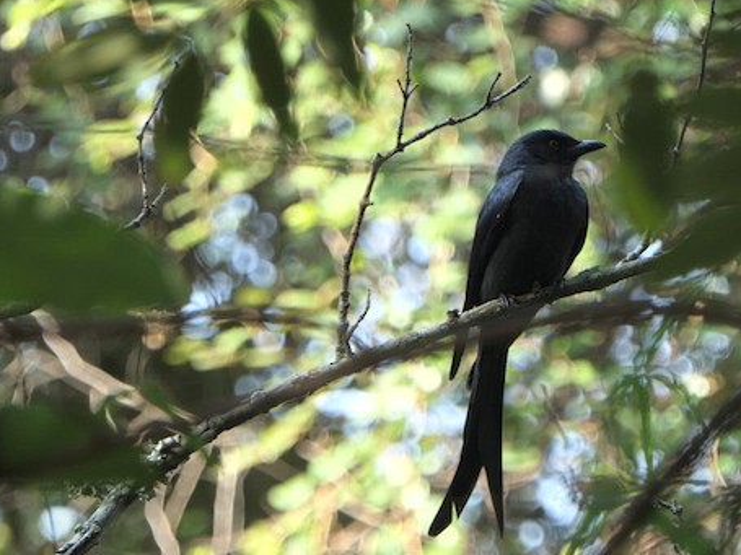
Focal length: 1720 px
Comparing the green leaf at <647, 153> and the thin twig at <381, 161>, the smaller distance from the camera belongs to the green leaf.
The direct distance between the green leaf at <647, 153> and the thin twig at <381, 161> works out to 48.9 cm.
